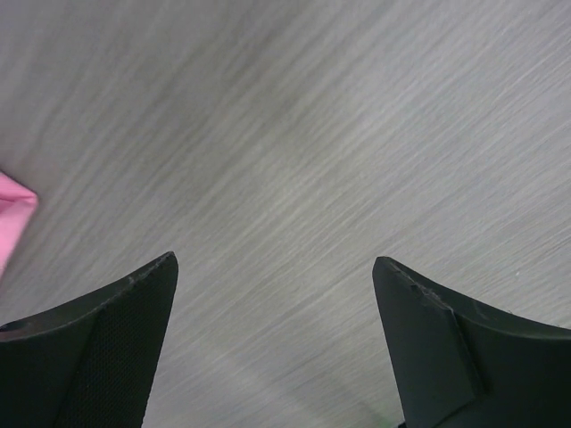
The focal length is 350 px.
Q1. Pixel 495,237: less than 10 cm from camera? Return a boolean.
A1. false

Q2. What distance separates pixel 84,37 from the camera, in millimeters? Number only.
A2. 259

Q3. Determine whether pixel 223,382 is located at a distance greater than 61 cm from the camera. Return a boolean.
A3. false

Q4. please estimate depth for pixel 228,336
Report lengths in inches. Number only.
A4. 15.6

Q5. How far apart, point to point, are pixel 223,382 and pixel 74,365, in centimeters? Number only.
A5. 40.4

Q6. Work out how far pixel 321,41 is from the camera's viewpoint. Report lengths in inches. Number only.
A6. 9.9

